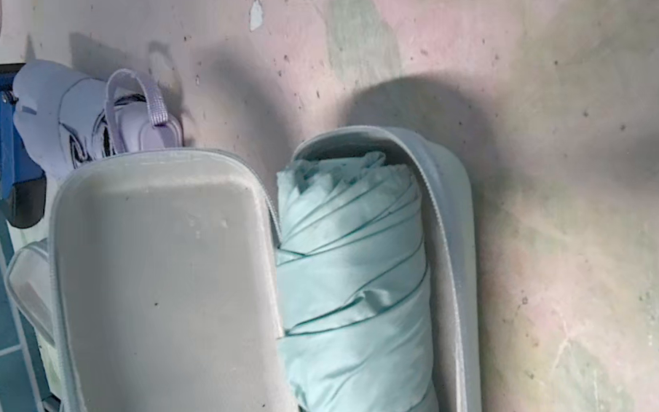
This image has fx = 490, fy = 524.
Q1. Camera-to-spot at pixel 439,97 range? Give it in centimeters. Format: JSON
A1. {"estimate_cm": 16.1}

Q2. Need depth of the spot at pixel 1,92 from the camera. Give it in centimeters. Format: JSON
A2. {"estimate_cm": 44.9}

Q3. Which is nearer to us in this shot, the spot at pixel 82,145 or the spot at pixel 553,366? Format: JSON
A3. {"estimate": "spot at pixel 553,366"}

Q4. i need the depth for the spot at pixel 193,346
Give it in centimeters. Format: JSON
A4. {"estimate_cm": 20.3}

